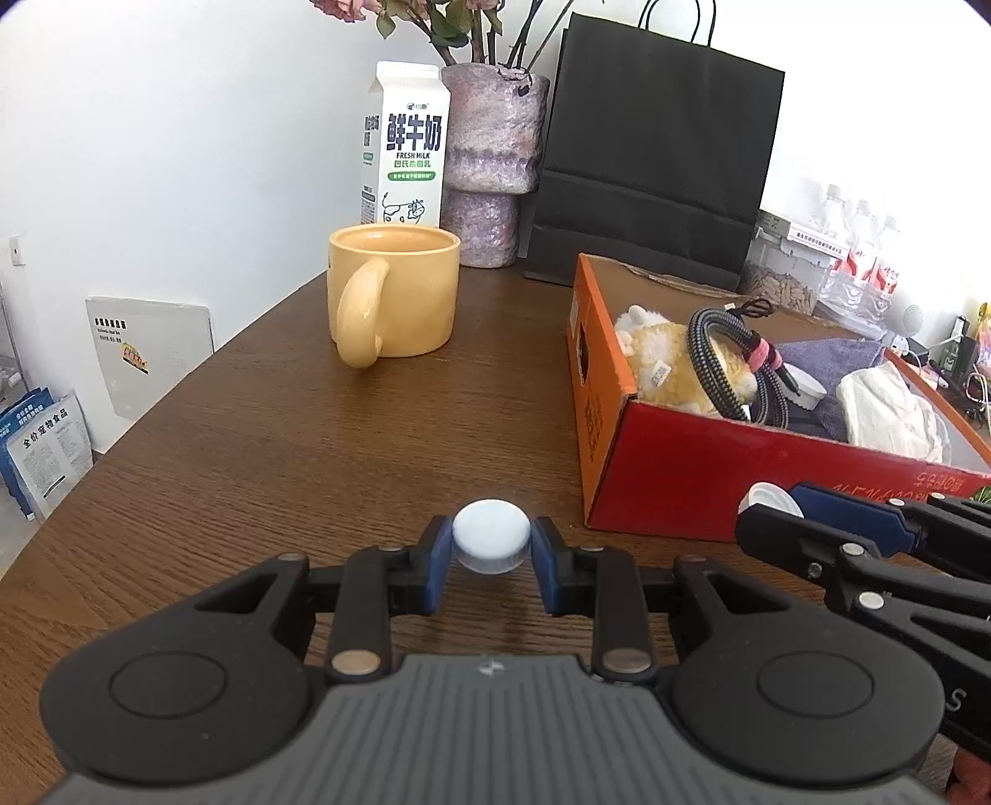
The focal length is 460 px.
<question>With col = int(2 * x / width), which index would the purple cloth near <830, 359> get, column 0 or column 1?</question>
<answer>Column 1.</answer>
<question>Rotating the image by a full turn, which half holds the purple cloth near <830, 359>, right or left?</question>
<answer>Right.</answer>
